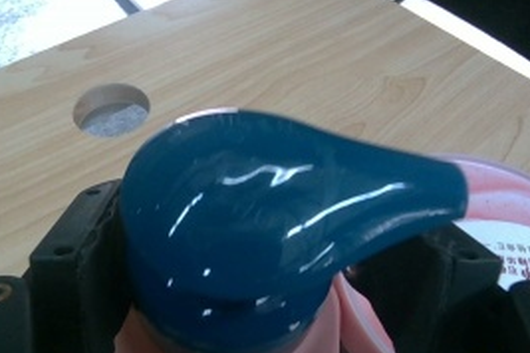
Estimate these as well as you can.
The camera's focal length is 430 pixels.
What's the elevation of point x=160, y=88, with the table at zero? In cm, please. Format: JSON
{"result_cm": 0.0}

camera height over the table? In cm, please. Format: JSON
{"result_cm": 19.8}

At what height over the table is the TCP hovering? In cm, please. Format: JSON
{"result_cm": 10.0}

